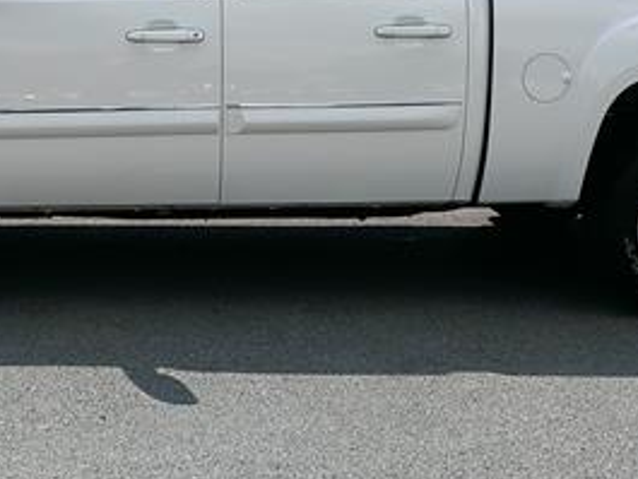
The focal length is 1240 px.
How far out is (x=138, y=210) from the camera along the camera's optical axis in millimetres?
5079

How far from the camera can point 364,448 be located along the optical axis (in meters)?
4.06

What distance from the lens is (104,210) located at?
5.04 m

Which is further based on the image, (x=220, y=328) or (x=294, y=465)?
(x=220, y=328)

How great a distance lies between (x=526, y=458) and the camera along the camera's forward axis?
4.06m

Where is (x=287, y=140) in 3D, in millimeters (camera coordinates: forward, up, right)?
(5004, 400, -127)

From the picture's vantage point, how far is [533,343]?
16.8 ft

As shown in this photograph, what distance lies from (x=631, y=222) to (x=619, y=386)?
0.90 m

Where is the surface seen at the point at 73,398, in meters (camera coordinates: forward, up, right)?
(4.33, -0.55, -0.86)

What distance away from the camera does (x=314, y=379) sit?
15.2 ft

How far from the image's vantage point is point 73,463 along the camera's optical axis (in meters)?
3.85

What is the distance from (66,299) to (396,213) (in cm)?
148

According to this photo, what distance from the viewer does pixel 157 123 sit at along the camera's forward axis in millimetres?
4898

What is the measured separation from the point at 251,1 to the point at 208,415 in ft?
5.52

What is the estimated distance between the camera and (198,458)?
12.9 ft

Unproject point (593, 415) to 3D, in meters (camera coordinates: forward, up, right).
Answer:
(4.45, -0.60, 0.94)

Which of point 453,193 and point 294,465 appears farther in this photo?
point 453,193

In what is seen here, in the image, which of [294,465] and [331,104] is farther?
[331,104]

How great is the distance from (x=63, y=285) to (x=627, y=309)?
8.17 ft

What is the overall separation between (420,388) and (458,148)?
1099 millimetres

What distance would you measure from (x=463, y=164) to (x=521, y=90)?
0.39 metres
